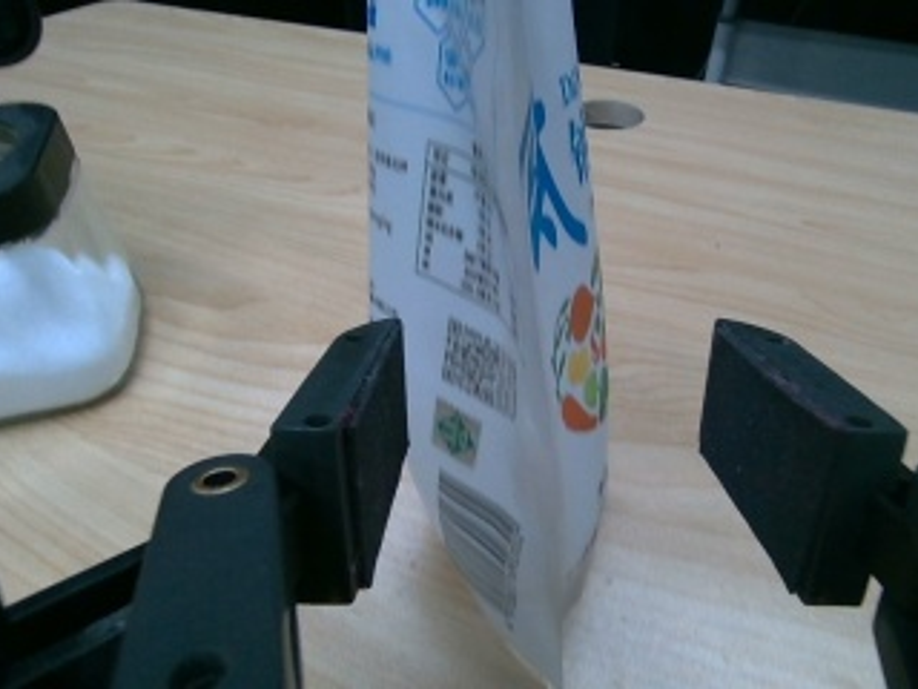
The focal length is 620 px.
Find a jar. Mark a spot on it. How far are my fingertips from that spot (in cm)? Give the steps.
Where the fingertips would meet: pixel (552, 392), depth ≈ 11.2 cm
Jar: pixel (15, 291), depth ≈ 20.5 cm
Ahead = object depth − fingertip depth = 20.5 − 11.2 = 9.3 cm
Right of the fingertips ≈ -17.1 cm
Down from the fingertips ≈ -2.7 cm
Distance = √(ahead² + right² + down²) = √(9.3² + (-17.1)² + (-2.7)²) = 19.7 cm
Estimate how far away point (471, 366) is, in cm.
11.0
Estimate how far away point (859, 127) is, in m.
0.39
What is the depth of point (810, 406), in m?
0.08
